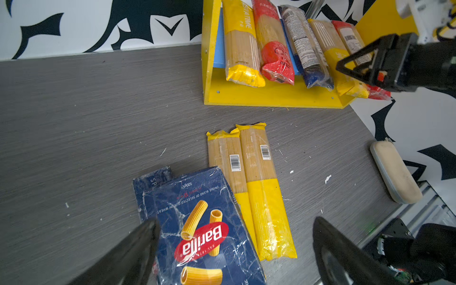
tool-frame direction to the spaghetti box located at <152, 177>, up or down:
Down
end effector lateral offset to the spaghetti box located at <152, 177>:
Left by 16.3 cm
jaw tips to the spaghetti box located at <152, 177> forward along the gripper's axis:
19.6 cm
